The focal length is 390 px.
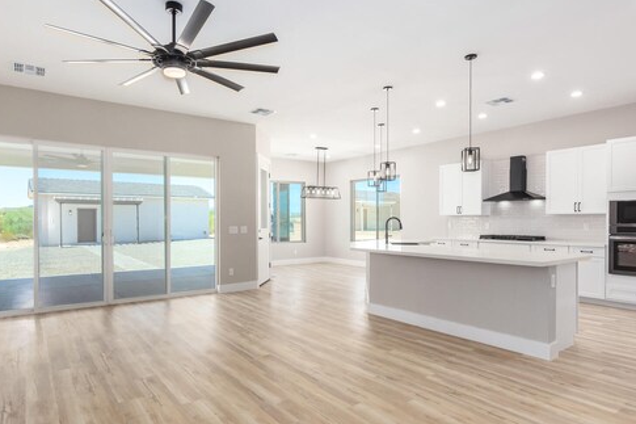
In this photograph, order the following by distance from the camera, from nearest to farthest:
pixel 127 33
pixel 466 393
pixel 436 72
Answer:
pixel 466 393 → pixel 127 33 → pixel 436 72

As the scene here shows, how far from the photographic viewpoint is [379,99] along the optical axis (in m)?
5.83

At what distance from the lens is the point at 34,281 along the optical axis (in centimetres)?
497

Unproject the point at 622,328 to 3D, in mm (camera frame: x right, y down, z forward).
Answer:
(3601, 1404, 4980)

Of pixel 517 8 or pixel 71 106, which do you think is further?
pixel 71 106

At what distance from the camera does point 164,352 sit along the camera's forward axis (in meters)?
3.67

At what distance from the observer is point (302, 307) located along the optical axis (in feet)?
18.8

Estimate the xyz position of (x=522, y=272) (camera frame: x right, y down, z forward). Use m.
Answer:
(1.96, 0.59, 3.97)

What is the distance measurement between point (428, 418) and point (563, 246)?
199 inches

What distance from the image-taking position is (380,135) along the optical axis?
830cm

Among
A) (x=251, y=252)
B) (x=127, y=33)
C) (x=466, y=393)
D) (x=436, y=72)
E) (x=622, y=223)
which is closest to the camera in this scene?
(x=466, y=393)

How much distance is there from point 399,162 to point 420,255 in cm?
570

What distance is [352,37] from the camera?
152 inches

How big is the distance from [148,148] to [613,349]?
21.1 feet

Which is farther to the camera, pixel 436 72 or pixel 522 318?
pixel 436 72

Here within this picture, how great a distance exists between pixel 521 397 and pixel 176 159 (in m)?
5.67

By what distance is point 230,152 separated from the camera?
6.94 m

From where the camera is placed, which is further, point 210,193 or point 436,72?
point 210,193

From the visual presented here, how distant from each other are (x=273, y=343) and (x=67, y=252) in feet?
11.5

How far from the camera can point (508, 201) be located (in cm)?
772

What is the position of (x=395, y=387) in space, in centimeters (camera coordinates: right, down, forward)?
(59, 137, 305)

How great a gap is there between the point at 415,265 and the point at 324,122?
338cm

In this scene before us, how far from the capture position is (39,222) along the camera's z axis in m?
5.03
